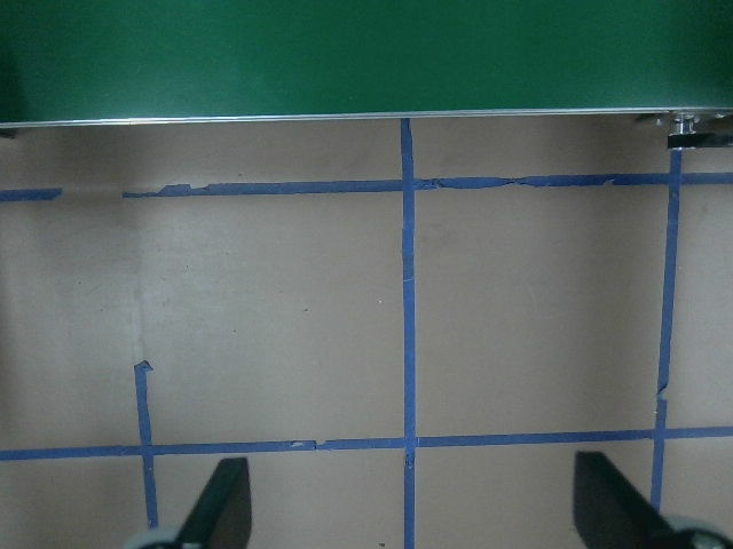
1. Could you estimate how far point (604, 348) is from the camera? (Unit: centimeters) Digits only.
49.3
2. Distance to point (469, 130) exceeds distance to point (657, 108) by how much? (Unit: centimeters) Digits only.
7.1
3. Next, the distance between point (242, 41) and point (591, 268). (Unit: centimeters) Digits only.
35.0
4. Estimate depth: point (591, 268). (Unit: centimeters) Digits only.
48.2
